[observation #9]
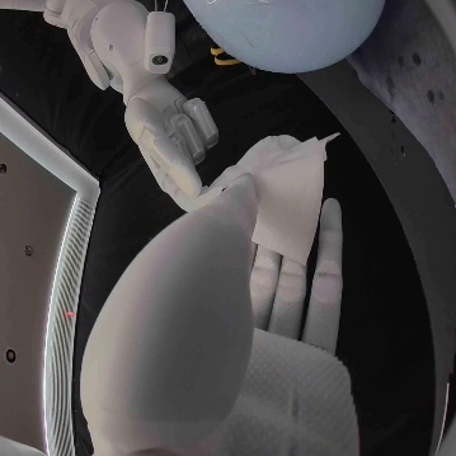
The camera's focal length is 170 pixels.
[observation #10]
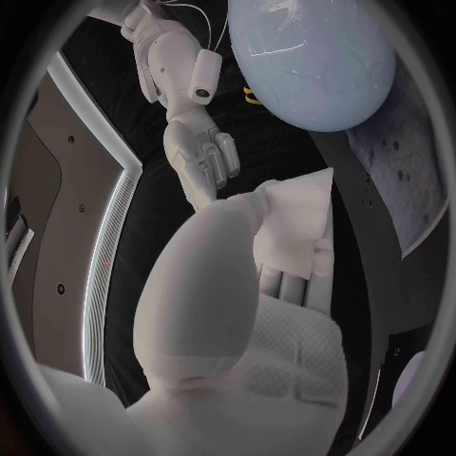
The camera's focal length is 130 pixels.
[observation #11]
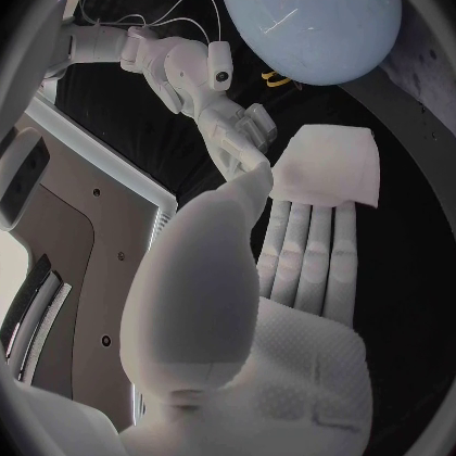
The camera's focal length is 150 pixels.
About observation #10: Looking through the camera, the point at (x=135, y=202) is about 111.7 centimetres away.
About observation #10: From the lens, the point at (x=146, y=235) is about 86.3 centimetres away.
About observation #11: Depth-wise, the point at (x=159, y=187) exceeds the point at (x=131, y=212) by 23.2 centimetres.
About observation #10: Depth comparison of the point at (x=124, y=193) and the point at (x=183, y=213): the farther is the point at (x=124, y=193).
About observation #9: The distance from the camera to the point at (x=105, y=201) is 117.0 centimetres.
